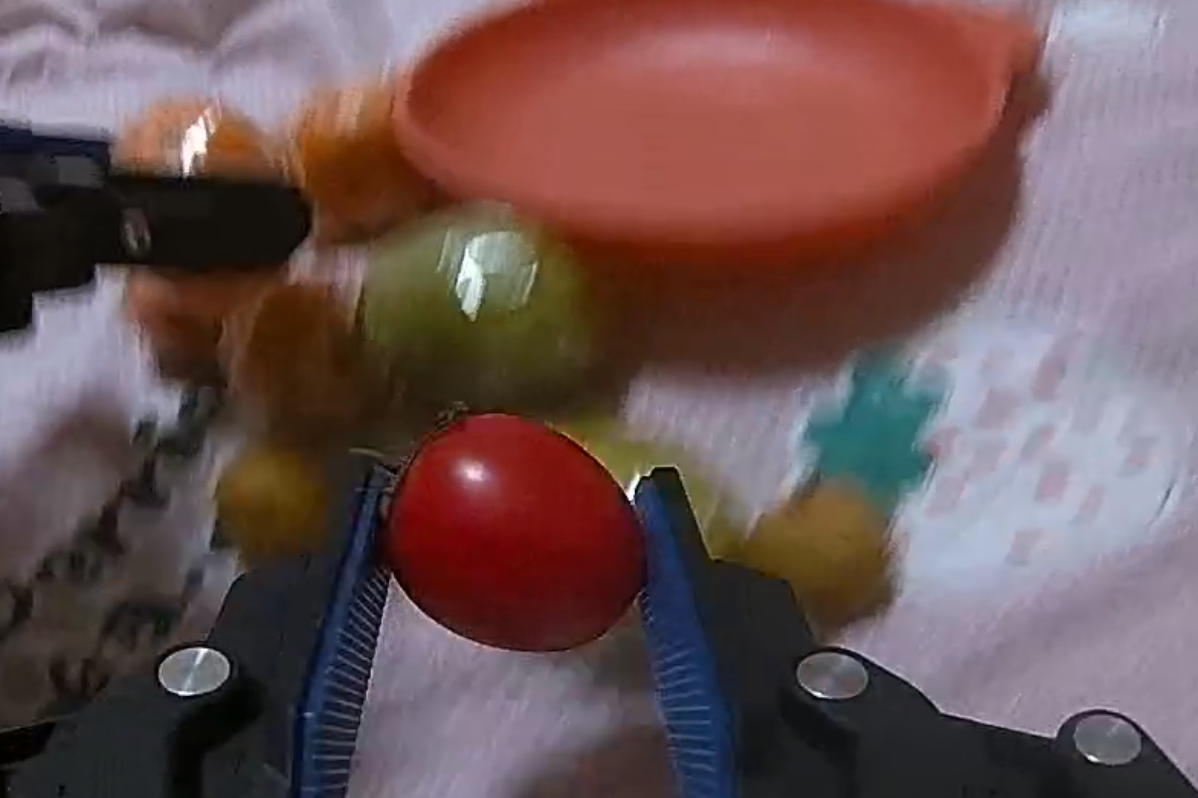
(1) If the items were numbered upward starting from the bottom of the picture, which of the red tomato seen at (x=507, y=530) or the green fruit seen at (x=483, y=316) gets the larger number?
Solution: the green fruit
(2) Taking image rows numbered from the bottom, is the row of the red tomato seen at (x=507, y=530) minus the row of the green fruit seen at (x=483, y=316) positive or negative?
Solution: negative
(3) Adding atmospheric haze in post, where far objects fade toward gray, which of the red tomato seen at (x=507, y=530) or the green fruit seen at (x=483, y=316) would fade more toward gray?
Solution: the green fruit
